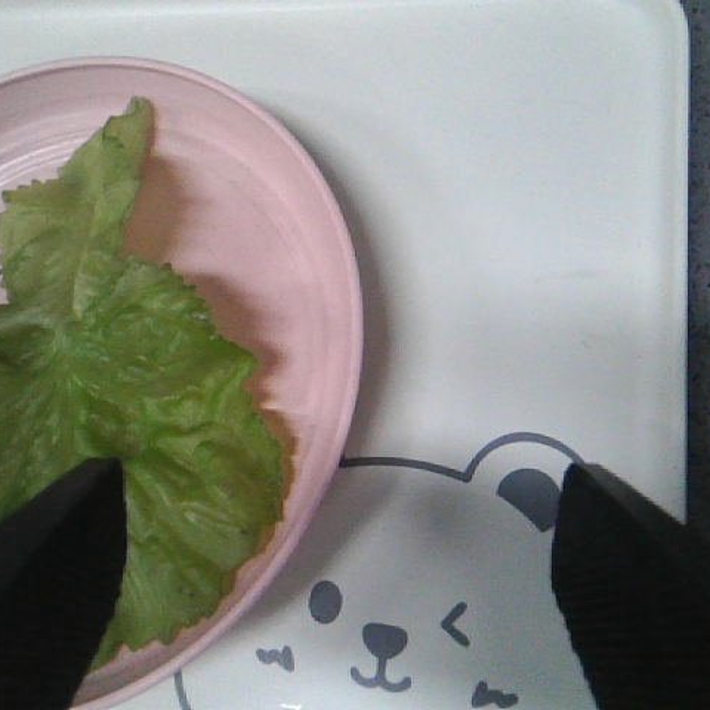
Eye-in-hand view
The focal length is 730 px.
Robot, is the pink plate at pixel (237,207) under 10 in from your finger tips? yes
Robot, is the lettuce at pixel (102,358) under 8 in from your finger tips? yes
